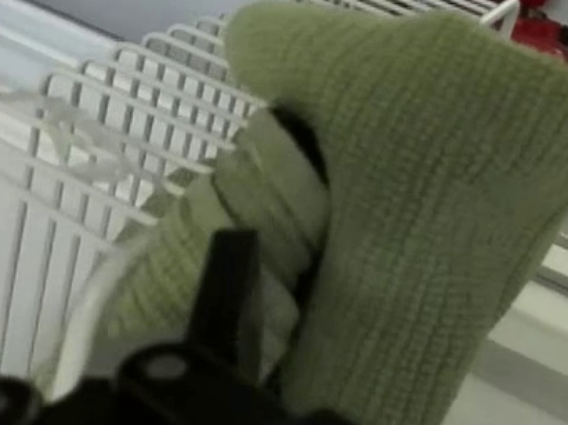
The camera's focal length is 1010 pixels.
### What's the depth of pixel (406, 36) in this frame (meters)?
0.177

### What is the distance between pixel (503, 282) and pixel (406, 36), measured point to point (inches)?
1.9

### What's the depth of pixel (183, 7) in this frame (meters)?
1.197

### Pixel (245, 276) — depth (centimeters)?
13.9

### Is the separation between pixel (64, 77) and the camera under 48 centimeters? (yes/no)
yes

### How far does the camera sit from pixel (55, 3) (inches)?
51.1

